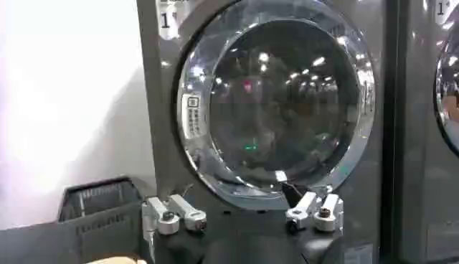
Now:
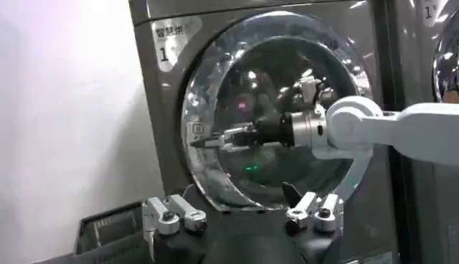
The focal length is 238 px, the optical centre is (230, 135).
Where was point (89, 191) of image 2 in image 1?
[76, 161]
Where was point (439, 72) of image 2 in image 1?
[441, 75]
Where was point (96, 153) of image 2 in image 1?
[86, 123]
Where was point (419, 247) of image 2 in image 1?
[398, 242]
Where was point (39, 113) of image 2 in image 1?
[27, 75]
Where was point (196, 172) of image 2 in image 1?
[189, 148]
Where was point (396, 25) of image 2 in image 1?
[408, 19]
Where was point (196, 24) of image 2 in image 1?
out of view
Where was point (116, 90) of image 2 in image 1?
[112, 59]
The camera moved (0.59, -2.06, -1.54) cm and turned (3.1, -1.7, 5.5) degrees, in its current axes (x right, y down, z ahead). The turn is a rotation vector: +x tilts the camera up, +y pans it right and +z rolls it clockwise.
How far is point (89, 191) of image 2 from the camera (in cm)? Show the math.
In image 1: (76, 161)
Lens distortion: small
With the camera's turn undone = (76, 161) rotated by (-3.1, 1.7, -5.5) degrees = (88, 188)
Parallax in y = 188 - 191 = -3 px, too small to triangulate
Estimated depth: about 126.3 cm
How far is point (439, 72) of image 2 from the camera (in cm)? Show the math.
In image 1: (441, 75)
Lens distortion: small
With the camera's turn undone = (441, 75) rotated by (-3.1, 1.7, -5.5) degrees = (444, 67)
Parallax in x = 444 - 439 = 5 px, too small to triangulate
Estimated depth: about 72.3 cm
